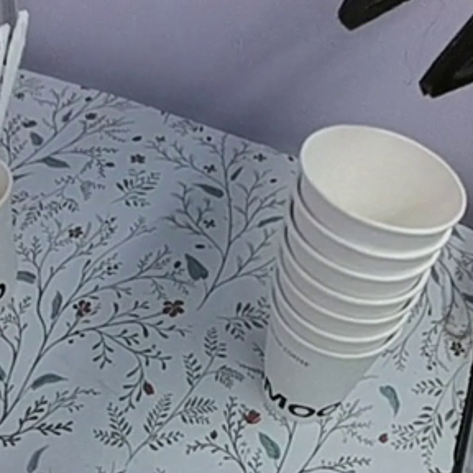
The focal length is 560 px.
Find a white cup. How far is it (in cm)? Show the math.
Location: (376, 186)
Opposite edges: (300, 164), (461, 217)
Apparent size = sqrt((461 - 300)^2 + (217 - 164)^2) = 169 px
Real size ≈ 8.3 cm
Depth = focal length * real size / apparent size = 560 * 8.3 / 169 = 27.5 cm
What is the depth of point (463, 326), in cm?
49.9
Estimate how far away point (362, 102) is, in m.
0.61
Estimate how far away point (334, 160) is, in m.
0.29
